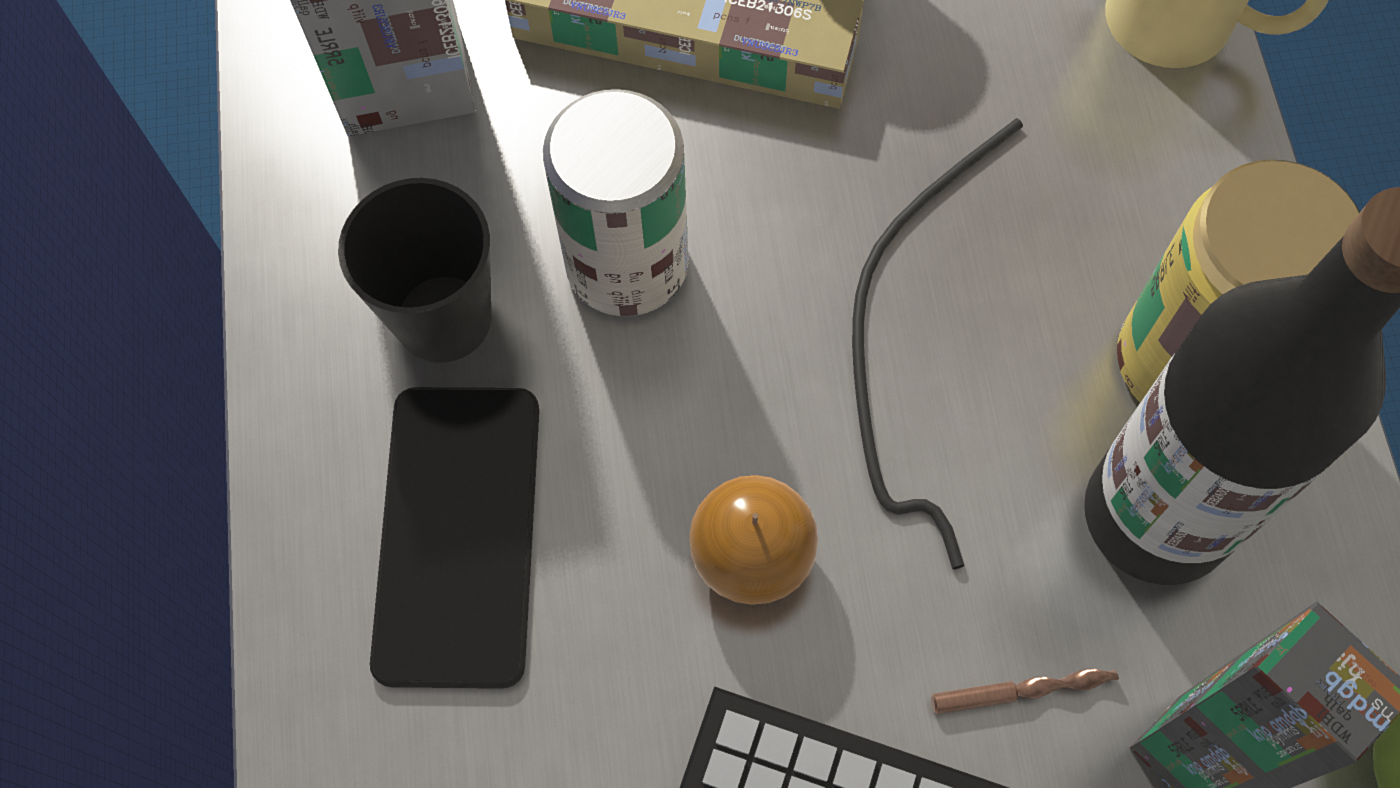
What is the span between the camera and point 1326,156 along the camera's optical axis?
5.582 feet

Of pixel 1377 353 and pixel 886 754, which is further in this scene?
pixel 886 754

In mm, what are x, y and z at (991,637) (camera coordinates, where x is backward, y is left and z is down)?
(-752, -142, 119)

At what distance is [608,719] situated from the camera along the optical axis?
73.9 centimetres

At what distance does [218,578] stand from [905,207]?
0.744m

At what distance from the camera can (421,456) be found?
2.563ft

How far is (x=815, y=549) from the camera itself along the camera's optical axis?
0.733 m

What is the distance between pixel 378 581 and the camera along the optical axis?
29.85 inches

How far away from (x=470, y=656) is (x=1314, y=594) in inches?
16.26

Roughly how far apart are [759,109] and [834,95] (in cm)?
4.3

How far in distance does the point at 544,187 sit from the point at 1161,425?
367 millimetres

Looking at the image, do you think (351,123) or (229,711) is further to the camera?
(229,711)

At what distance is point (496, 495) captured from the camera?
773 millimetres

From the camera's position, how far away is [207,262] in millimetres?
1404

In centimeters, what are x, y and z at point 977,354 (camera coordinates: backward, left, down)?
(-80.8, -14.5, -2.1)

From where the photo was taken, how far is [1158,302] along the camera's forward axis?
28.58 inches

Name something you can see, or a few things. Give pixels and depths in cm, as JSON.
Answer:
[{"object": "can", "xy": [619, 200], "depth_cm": 70.6}, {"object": "cup", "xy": [422, 265], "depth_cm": 81.1}]

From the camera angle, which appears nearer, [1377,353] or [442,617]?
[1377,353]
